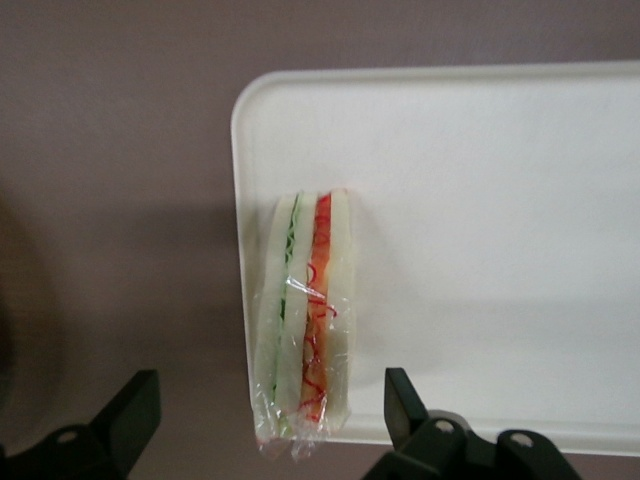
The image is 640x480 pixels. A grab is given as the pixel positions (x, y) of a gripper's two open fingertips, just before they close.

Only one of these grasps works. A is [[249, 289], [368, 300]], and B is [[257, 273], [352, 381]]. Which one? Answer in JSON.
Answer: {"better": "A", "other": "finger_hits_object"}

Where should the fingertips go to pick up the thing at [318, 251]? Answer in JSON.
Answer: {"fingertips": [[243, 315], [372, 317]]}

